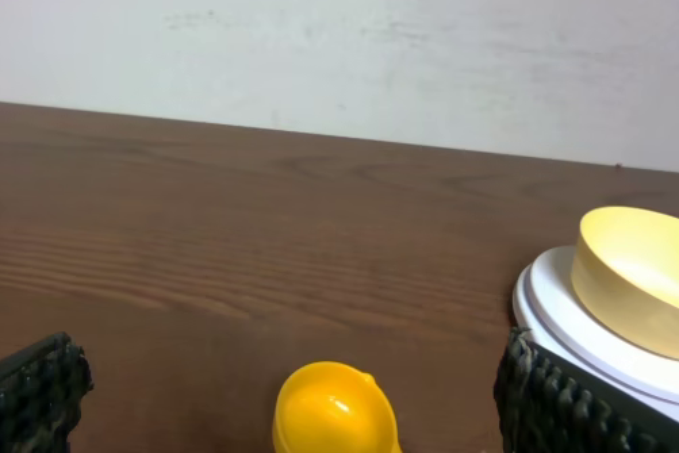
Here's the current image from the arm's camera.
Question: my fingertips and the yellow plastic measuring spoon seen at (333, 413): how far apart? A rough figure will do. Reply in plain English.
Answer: Distance from the fingertips to the yellow plastic measuring spoon seen at (333, 413): 17 cm.

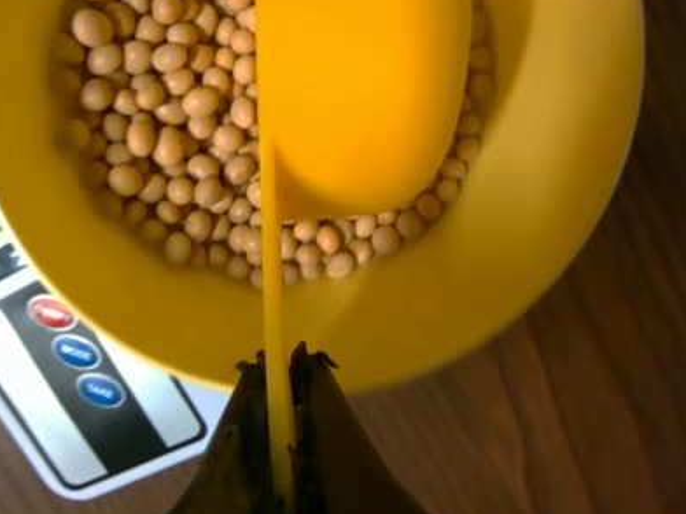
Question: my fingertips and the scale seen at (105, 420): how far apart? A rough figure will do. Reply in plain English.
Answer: Distance from the fingertips to the scale seen at (105, 420): 10 cm.

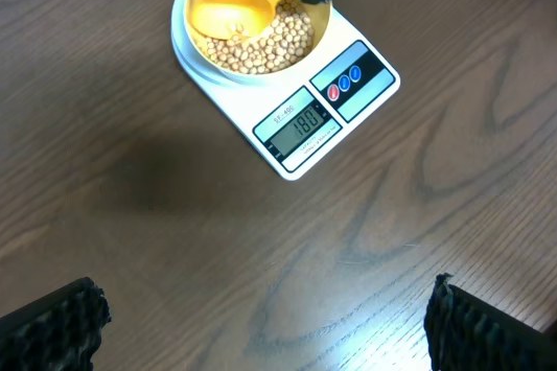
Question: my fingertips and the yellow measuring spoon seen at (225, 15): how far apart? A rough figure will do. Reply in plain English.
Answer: Distance from the fingertips to the yellow measuring spoon seen at (225, 15): 28 cm.

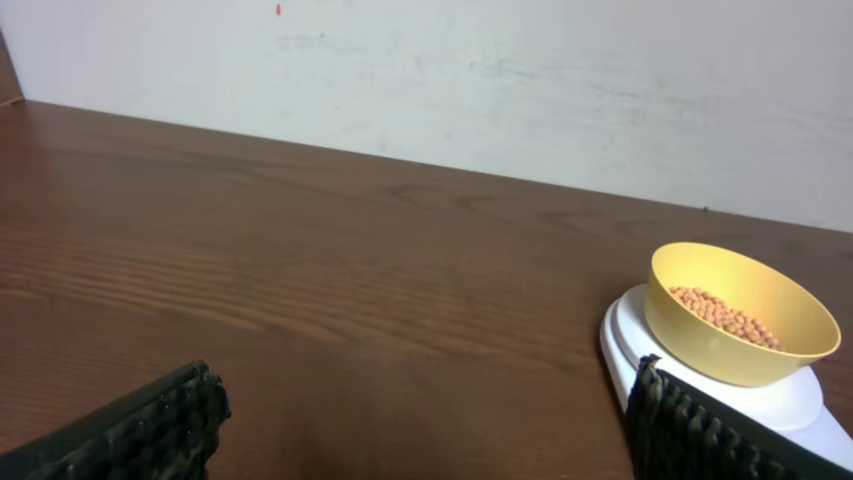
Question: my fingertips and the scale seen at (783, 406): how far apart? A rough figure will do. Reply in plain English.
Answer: Distance from the fingertips to the scale seen at (783, 406): 31 cm.

